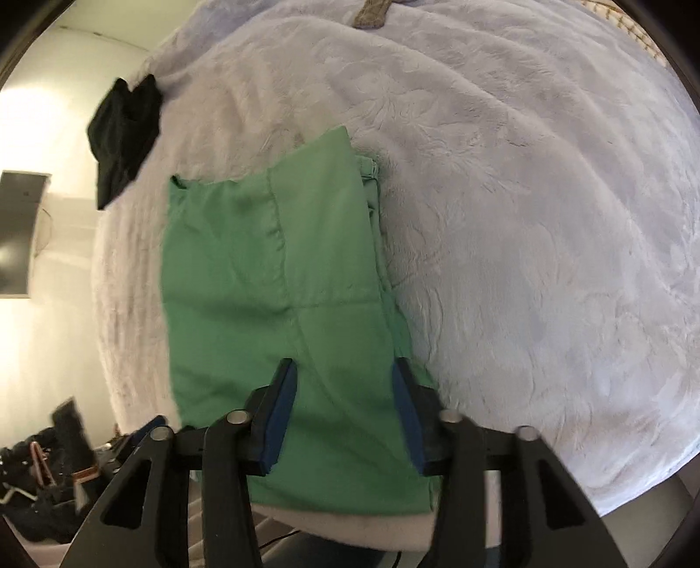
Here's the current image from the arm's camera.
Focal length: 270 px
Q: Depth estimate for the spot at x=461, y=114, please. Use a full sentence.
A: The distance between the camera and the spot at x=461, y=114 comes out to 15.4cm.
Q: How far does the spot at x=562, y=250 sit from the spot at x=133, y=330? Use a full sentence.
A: The actual distance between the spot at x=133, y=330 and the spot at x=562, y=250 is close to 63.2cm.
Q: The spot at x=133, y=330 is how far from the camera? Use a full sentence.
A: The camera sees the spot at x=133, y=330 at a depth of 40.7cm.
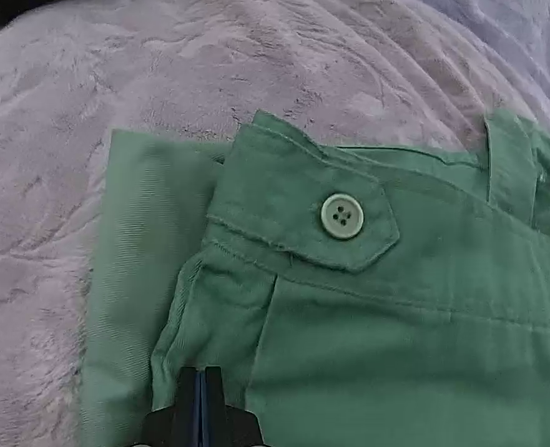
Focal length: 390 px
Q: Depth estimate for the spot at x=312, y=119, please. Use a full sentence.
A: The distance between the camera and the spot at x=312, y=119 comes out to 18.8cm.
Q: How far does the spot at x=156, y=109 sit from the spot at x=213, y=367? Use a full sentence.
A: The actual distance between the spot at x=213, y=367 and the spot at x=156, y=109 is close to 11.5cm.
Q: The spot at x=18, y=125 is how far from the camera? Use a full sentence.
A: The camera sees the spot at x=18, y=125 at a depth of 13.8cm.
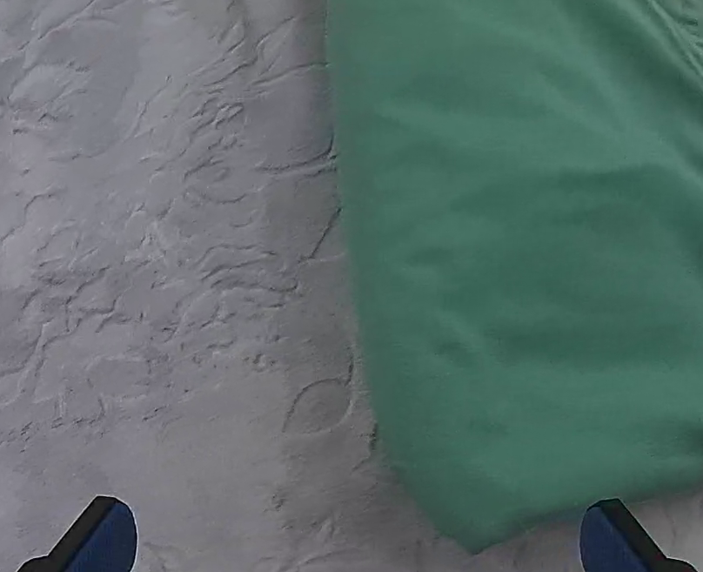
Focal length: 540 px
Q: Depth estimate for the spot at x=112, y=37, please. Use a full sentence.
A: The distance between the camera and the spot at x=112, y=37 comes out to 23.4cm.
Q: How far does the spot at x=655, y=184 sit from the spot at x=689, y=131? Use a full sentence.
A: The actual distance between the spot at x=689, y=131 and the spot at x=655, y=184 is close to 4.9cm.
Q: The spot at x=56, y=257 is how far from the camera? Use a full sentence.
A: The camera sees the spot at x=56, y=257 at a depth of 20.9cm.
